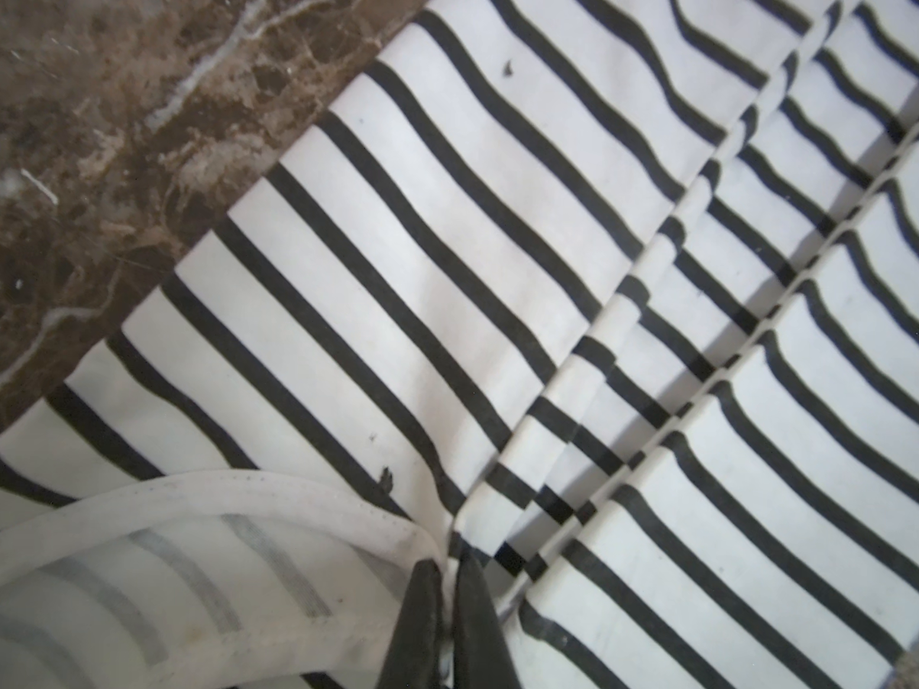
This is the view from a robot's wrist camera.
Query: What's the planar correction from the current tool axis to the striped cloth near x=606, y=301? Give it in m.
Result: 0.041 to the right; 0.053 up
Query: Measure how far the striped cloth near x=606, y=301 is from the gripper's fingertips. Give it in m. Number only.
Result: 0.075
